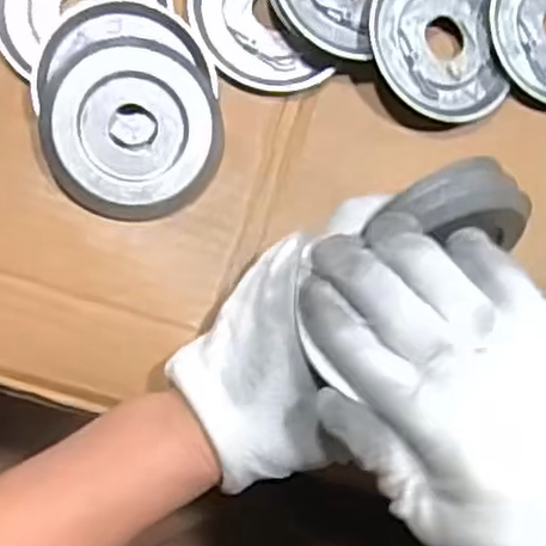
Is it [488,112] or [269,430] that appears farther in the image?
[488,112]

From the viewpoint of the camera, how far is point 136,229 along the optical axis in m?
0.400

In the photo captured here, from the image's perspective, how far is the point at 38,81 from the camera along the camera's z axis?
387 mm

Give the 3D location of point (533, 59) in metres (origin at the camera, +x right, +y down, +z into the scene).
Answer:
(0.139, -0.114, 0.417)

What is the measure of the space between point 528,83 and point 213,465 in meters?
0.257

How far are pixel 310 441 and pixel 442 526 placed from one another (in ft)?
0.242

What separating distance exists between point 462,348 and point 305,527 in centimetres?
24.9

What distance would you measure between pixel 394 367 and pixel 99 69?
20.7 centimetres

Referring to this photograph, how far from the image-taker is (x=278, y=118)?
413 millimetres

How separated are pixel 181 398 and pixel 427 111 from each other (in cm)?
19.1

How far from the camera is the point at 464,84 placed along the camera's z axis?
41.2cm

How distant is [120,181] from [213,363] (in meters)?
0.102

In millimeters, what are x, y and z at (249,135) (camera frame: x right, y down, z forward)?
(-12, -70, 409)

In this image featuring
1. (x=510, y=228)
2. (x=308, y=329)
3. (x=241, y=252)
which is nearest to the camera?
(x=308, y=329)

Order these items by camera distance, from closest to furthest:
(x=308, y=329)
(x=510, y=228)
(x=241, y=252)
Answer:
1. (x=308, y=329)
2. (x=510, y=228)
3. (x=241, y=252)

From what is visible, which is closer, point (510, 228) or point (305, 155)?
point (510, 228)

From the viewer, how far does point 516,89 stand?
0.419m

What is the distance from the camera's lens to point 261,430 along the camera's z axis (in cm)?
33.5

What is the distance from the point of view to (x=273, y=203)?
0.411m

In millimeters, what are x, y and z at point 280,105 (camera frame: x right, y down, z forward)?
(4, -87, 413)

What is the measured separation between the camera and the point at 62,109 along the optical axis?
0.383m

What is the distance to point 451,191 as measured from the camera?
33.2 centimetres
